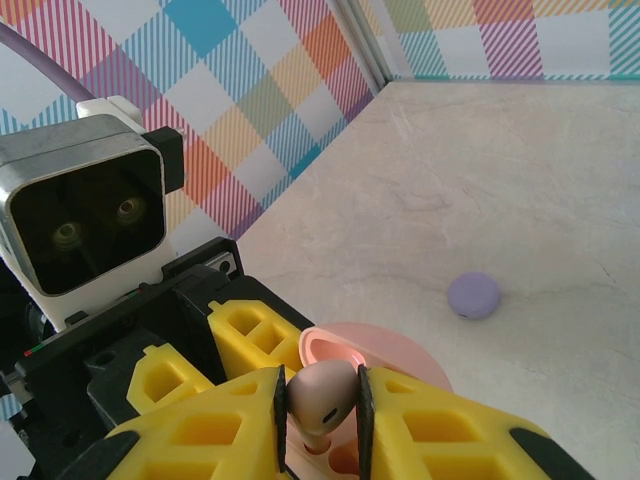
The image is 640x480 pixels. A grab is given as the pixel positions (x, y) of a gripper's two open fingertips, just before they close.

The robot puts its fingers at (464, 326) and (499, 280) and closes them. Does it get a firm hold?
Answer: Yes

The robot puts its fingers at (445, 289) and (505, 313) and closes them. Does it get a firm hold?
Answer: Yes

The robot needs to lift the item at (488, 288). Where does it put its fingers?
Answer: [[442, 312], [510, 285]]

